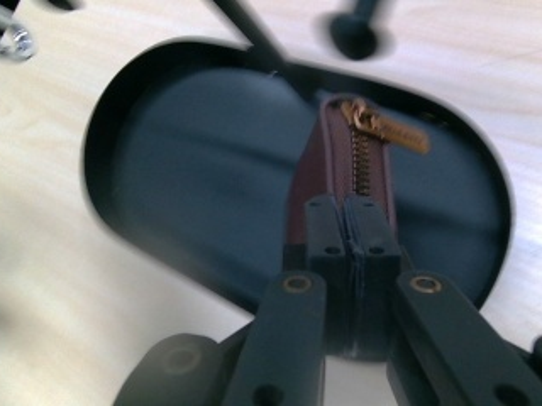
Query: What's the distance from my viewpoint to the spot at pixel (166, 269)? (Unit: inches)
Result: 10.8 inches.
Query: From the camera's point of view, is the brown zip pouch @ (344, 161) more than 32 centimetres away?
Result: No.
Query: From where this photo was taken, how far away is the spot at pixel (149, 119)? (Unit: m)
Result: 0.306 metres.
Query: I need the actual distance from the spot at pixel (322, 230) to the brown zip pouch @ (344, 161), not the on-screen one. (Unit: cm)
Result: 5.6 centimetres.
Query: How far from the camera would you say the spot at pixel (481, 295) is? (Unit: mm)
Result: 185 millimetres.
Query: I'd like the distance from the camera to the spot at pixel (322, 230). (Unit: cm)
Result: 8.9 centimetres.
